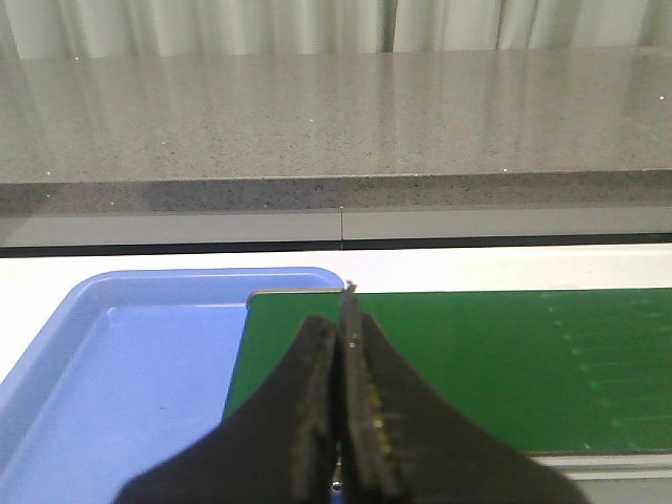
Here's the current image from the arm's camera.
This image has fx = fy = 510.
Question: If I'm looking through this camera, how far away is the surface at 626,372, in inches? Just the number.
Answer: 13.4

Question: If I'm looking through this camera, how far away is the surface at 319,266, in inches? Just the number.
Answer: 22.8

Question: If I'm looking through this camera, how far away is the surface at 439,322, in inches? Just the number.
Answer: 15.3

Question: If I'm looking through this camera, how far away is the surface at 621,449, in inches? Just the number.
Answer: 11.4

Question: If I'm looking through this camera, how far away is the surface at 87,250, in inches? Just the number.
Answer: 23.9

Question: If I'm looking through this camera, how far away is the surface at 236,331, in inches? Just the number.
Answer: 18.9

